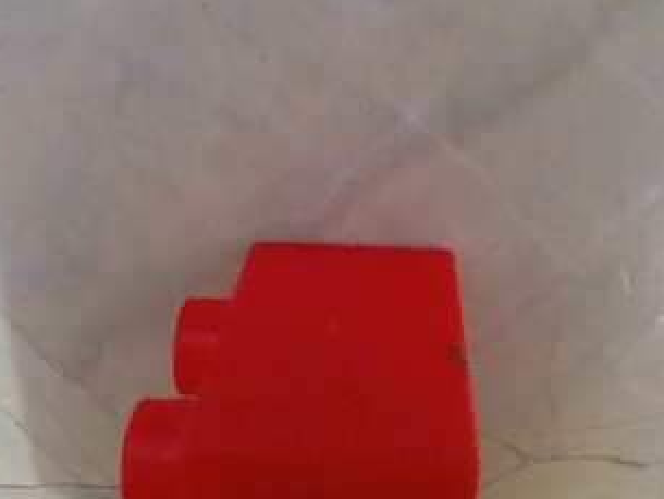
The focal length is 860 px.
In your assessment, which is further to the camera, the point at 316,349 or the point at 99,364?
the point at 99,364

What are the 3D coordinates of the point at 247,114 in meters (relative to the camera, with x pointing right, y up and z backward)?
(-0.008, 0.012, -0.076)

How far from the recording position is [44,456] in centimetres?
9.5

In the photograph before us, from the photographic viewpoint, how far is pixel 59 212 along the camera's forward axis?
82 mm

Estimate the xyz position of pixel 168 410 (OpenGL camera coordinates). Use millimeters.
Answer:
(-13, -13, -68)

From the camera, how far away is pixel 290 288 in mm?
73

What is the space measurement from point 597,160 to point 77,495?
0.067 meters

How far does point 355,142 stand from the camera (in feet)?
0.249

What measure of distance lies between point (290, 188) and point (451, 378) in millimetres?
26

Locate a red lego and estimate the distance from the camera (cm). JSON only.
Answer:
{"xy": [312, 491], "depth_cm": 5.6}

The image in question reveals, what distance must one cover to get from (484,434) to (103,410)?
4.1 cm

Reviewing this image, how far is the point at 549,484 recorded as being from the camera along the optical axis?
90 millimetres

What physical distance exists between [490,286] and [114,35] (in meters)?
0.041

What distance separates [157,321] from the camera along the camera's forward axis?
8.6 centimetres

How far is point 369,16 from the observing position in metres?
0.071

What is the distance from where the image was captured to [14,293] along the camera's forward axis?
86mm
